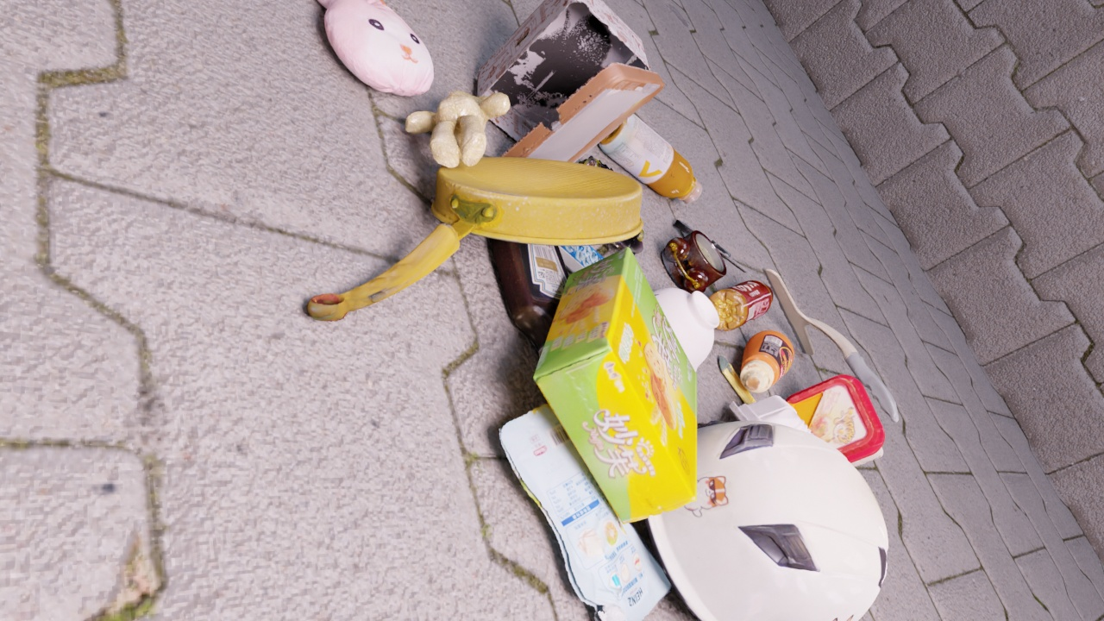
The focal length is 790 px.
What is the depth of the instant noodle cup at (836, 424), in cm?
108.8
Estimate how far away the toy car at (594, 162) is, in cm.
99.8
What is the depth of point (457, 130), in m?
0.735
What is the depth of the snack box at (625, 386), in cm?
69.9
